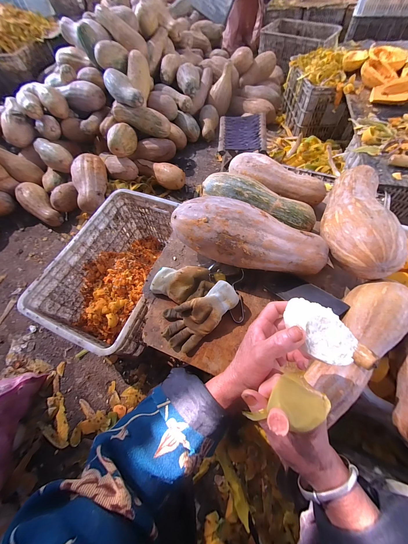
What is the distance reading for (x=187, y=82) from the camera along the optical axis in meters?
1.189

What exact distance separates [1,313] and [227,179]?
1.045 meters

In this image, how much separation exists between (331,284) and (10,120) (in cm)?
168.3

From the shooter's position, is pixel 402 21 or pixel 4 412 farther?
pixel 402 21

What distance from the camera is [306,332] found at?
20.9cm

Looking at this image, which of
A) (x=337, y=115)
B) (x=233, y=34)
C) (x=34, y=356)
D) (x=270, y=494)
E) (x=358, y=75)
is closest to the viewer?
(x=270, y=494)

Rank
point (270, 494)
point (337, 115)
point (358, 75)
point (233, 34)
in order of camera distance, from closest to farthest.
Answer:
point (270, 494)
point (358, 75)
point (337, 115)
point (233, 34)

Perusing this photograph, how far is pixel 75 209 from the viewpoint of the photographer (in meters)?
1.063

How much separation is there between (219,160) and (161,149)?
13.88 inches

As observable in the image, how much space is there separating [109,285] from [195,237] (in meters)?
0.397

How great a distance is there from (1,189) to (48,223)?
0.305m

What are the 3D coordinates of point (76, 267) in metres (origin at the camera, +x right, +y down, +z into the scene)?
(-0.442, -0.015, 0.700)

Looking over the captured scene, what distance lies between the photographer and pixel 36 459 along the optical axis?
0.624 m

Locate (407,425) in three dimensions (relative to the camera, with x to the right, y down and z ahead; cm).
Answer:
(35.5, 26.9, 35.4)

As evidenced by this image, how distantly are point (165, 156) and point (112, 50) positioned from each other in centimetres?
57.2

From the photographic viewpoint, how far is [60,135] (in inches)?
45.07

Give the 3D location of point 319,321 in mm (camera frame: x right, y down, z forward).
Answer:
(124, 53, 217)

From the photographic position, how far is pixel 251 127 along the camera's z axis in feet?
3.273

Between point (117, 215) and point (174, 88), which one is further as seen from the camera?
point (174, 88)

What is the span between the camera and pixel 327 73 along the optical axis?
103.3 centimetres

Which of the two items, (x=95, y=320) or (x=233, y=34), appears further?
(x=233, y=34)

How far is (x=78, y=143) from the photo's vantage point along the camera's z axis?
4.100 ft

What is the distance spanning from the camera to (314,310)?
22.6 centimetres
